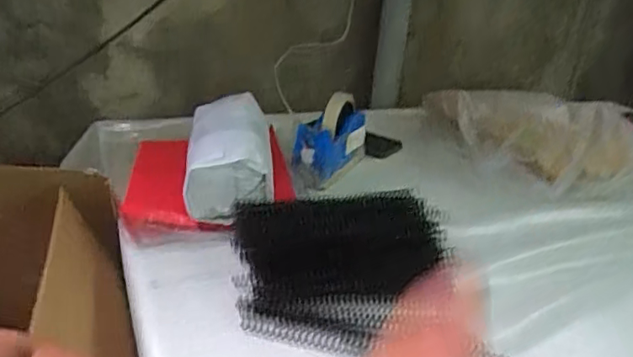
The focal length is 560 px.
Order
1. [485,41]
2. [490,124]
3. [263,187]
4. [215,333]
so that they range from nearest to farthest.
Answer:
[215,333] → [263,187] → [490,124] → [485,41]

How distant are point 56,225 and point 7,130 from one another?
0.480 m

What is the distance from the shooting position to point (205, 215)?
0.671 meters

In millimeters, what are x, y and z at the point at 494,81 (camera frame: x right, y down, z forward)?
(448, -244, 1399)

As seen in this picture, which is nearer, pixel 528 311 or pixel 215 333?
pixel 215 333

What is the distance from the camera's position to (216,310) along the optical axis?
0.539 meters

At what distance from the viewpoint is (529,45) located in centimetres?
136.0

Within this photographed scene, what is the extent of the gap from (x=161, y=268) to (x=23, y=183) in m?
0.231

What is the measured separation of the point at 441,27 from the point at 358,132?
1.642 ft

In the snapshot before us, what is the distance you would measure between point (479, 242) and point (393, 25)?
2.133ft

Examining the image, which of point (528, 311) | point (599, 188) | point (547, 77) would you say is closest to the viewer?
point (528, 311)

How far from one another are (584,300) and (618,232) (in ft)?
0.546

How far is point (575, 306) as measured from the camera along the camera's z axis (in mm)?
599

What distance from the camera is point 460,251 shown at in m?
0.635

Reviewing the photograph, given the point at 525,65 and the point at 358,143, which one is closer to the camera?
the point at 358,143

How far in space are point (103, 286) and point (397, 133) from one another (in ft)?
1.916

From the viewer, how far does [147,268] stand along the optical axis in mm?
587

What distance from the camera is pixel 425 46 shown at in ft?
4.148

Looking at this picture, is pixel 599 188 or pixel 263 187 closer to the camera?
pixel 263 187

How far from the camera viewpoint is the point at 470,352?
50.7cm

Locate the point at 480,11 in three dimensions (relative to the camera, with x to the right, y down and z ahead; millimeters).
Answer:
(364, -372, 1237)

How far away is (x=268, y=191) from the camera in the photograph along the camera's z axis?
68.4 cm

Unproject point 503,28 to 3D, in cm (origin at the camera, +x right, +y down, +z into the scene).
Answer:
(43.4, -34.8, 129.0)
